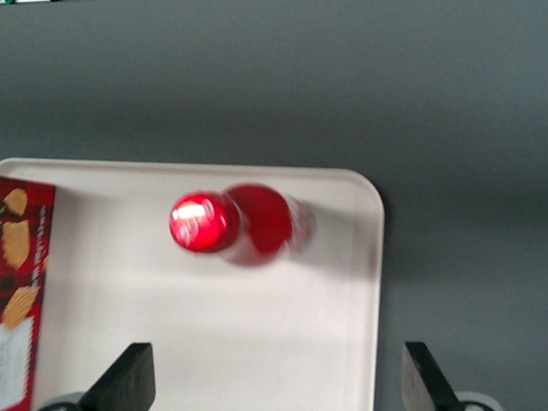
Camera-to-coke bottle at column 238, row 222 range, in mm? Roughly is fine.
199 mm.
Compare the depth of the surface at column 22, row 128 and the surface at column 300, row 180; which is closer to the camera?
The surface at column 300, row 180.
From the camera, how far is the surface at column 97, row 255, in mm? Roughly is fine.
396 mm.
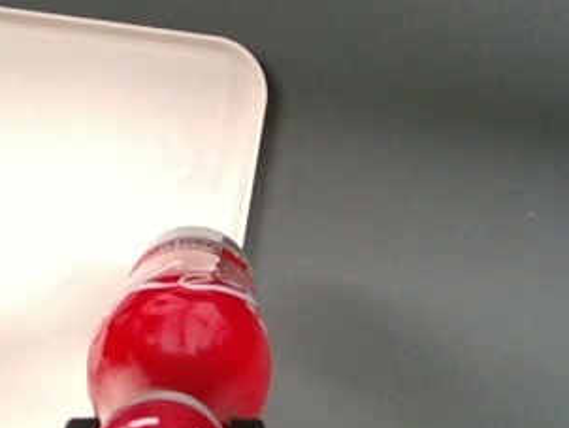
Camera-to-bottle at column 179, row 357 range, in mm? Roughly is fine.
170 mm.
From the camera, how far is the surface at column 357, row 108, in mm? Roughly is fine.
435 mm.
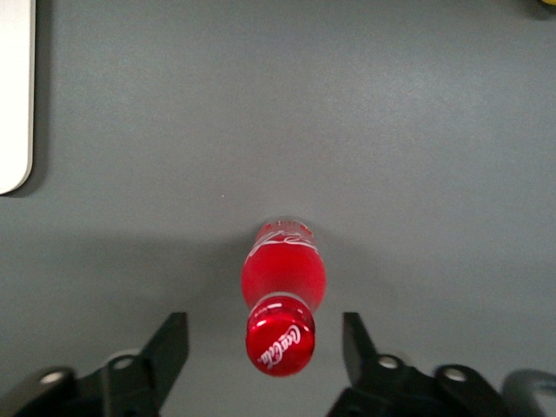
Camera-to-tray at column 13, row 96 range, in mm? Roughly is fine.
294 mm.
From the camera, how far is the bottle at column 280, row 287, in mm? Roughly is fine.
165 mm.
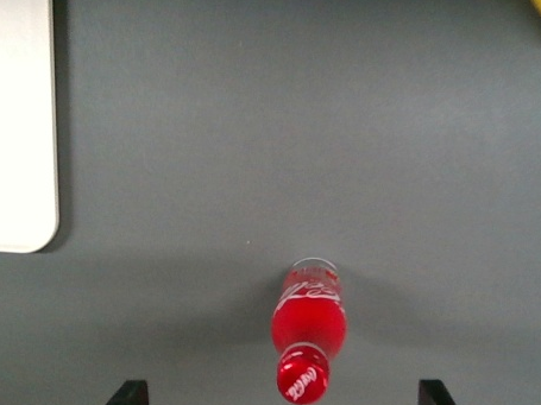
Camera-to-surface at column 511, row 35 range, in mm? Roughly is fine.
376 mm.
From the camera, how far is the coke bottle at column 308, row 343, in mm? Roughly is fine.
256 mm.
